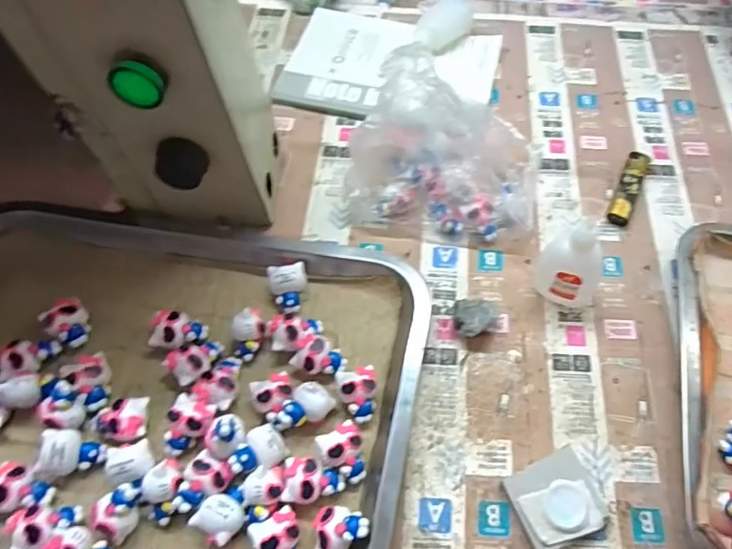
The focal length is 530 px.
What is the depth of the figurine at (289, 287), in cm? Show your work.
Edges: (286, 264), (286, 314)
Actual span ≈ 3.6 cm
Span in pixels = 314 - 264 = 50 px
Depth = focal length * actual span / span in pixels = 530 * 3.6 / 50 = 38.2 cm
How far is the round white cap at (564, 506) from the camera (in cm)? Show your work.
Edges: (566, 479), (566, 532)
Actual span ≈ 3.2 cm
Span in pixels = 532 - 479 = 53 px
Depth = focal length * actual span / span in pixels = 530 * 3.2 / 53 = 32.0 cm
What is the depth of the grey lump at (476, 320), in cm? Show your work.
Edges: (452, 318), (499, 318)
Actual span ≈ 3.4 cm
Span in pixels = 499 - 452 = 47 px
Depth = focal length * actual span / span in pixels = 530 * 3.4 / 47 = 38.3 cm
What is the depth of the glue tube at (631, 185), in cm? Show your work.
Edges: (642, 153), (613, 226)
Actual span ≈ 6.8 cm
Span in pixels = sqrt((642 - 613)^2 + (226 - 153)^2) = 79 px
Depth = focal length * actual span / span in pixels = 530 * 6.8 / 79 = 45.6 cm
